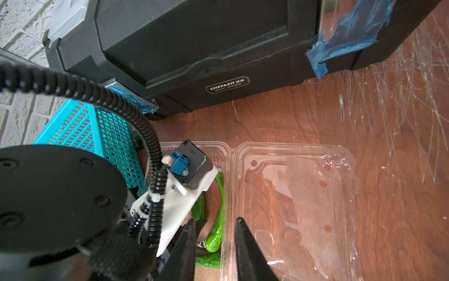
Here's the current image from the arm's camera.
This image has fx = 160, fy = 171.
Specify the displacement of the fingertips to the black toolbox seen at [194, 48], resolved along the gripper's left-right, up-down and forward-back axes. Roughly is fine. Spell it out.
one inch to the left, four inches up, four inches forward
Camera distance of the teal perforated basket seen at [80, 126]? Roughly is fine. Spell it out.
thirteen inches
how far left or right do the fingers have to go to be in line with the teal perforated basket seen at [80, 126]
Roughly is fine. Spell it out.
twelve inches to the left
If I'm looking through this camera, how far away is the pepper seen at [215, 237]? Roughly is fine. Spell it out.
nine inches
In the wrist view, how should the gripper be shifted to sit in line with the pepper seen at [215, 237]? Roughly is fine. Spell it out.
zero inches to the left, five inches down
